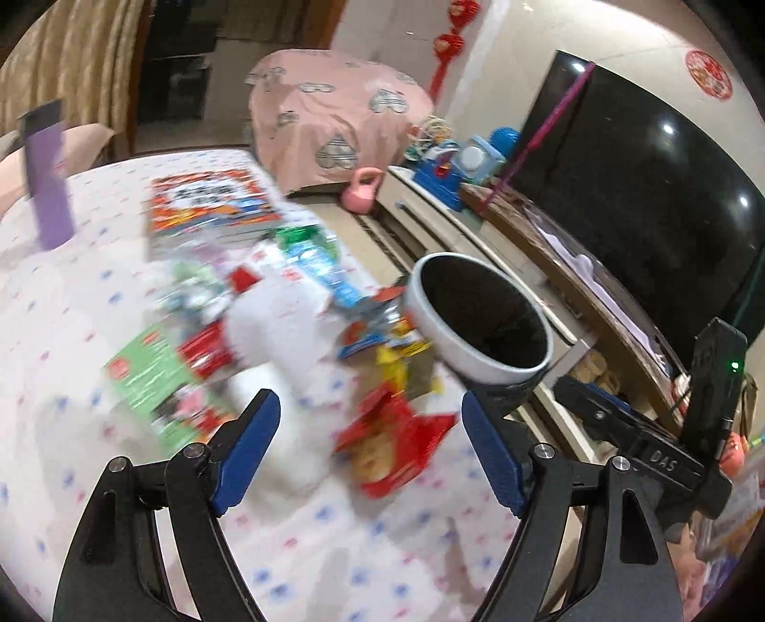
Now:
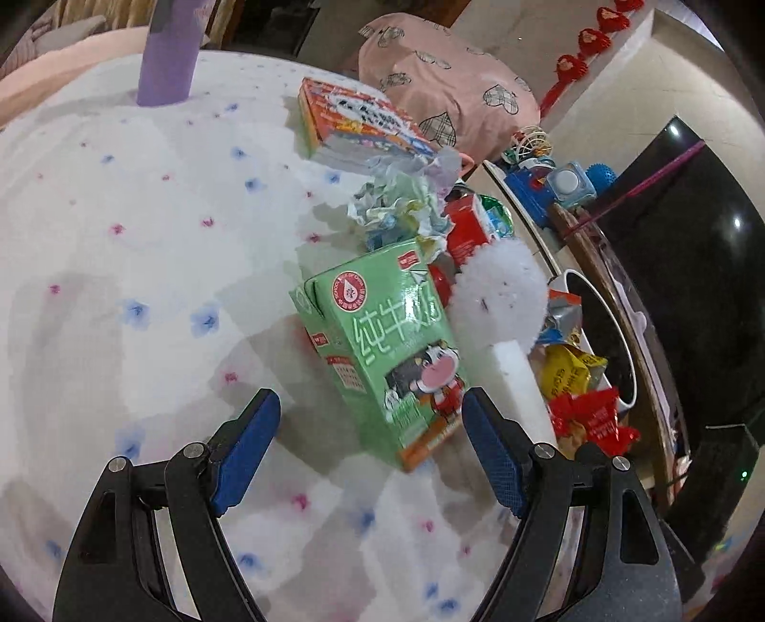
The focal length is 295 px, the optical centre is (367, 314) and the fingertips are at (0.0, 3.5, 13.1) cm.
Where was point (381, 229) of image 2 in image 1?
[171, 311]
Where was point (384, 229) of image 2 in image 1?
[172, 310]
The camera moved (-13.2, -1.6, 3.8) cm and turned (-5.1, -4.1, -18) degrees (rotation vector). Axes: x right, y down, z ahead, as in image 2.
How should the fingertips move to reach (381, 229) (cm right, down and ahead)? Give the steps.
In image 1: (171, 311)
Lens distortion: too large to triangulate
Estimated depth ≈ 16.6 cm
Right of the camera = (x - centre x) × depth / focal length = (381 - 367) × 16.6 / 295 = 0.8 cm
Down from the camera = (y - centre y) × depth / focal length = (229 - 314) × 16.6 / 295 = -4.8 cm
From the fingertips = (right, down, depth) - fingertips = (0.8, -4.8, 16.6) - (0.0, 3.5, 13.1) = (0.8, -8.3, 3.5) cm
Is that point where the fingertips would close? no
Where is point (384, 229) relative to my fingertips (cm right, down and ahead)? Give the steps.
In image 1: (172, 310)
Lens distortion: too large to triangulate
Estimated depth ≈ 16.5 cm
Right of the camera = (x - centre x) × depth / focal length = (384 - 367) × 16.5 / 295 = 1.0 cm
Down from the camera = (y - centre y) × depth / focal length = (229 - 314) × 16.5 / 295 = -4.8 cm
From the fingertips = (right, down, depth) - fingertips = (1.0, -4.8, 16.5) - (0.0, 3.5, 13.1) = (1.0, -8.3, 3.4) cm
Is that point where the fingertips would close? no
